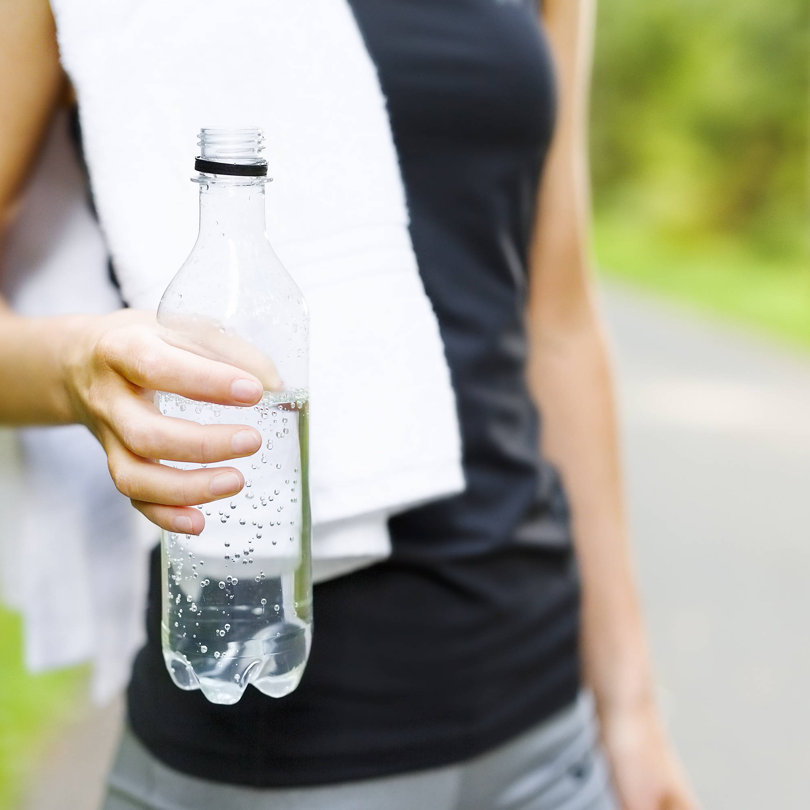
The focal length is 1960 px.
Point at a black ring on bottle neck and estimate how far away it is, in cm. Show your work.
Position in the image: (230, 168)
Endpoints: (194, 165), (265, 170)
Size in pixels = √((265 - 194)² + (170 - 165)²) = 71 px
Physical size ≈ 2.8 cm
Distance = focal length × physical size / size in pixels = 1960 × 2.8 / 71 = 77.3 cm
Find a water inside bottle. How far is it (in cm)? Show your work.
Position in the image: (244, 561)
Endpoints: (227, 702), (268, 391)
Size in pixels = √((268 - 227)² + (702 - 391)²) = 314 px
Physical size ≈ 13.8 cm
Distance = focal length × physical size / size in pixels = 1960 × 13.8 / 314 = 86.1 cm
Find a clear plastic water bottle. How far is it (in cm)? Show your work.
Position in the image: (273, 512)
Endpoints: (239, 134), (239, 697)
Size in pixels = 697 - 134 = 563 px
Physical size ≈ 24.3 cm
Distance = focal length × physical size / size in pixels = 1960 × 24.3 / 563 = 84.6 cm
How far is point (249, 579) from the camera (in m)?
0.86
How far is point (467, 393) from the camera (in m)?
0.94
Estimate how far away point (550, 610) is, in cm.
98.8
